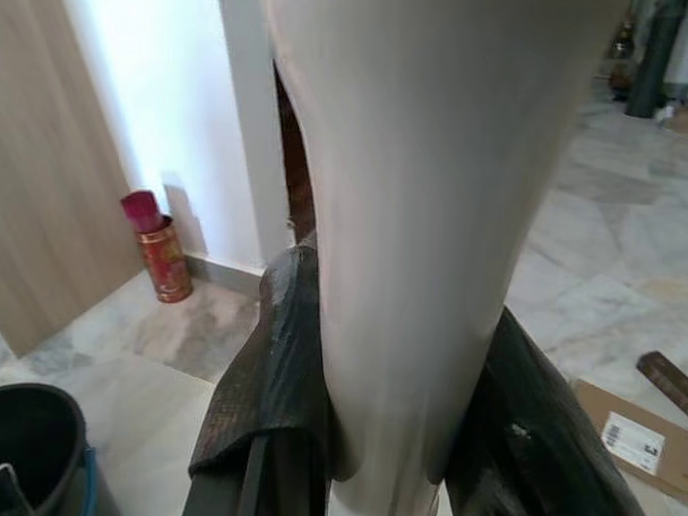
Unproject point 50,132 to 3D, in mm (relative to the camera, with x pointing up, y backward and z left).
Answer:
(280, -1029, 655)

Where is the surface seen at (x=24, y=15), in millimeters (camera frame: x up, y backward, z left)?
(488, -930, 642)

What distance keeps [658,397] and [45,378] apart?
1.327m

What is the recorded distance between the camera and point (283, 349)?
0.204 ft

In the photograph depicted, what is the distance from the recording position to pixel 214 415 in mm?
61

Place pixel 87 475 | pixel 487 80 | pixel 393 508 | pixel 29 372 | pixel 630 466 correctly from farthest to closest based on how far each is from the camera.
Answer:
pixel 29 372 > pixel 630 466 > pixel 87 475 > pixel 393 508 > pixel 487 80

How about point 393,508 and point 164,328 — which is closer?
point 393,508

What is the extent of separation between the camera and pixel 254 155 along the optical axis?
1.022m

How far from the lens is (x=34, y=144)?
3.298 ft

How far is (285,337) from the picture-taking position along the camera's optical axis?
6.3cm

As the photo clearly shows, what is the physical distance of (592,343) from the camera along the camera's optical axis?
3.488 ft

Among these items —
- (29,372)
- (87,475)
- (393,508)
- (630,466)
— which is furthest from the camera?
(29,372)

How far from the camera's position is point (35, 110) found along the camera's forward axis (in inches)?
38.99

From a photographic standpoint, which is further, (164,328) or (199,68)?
(164,328)

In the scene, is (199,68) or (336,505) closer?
(336,505)

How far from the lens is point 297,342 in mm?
63

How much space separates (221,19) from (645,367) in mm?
1108

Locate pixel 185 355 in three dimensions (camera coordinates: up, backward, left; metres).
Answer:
(-0.230, -1.086, 0.373)

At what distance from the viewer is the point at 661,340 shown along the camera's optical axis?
106.7 cm

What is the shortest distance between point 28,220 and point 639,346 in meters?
1.416

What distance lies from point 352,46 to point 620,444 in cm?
103.6

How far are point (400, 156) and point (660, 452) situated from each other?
1.054m

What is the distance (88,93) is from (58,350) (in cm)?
62.0
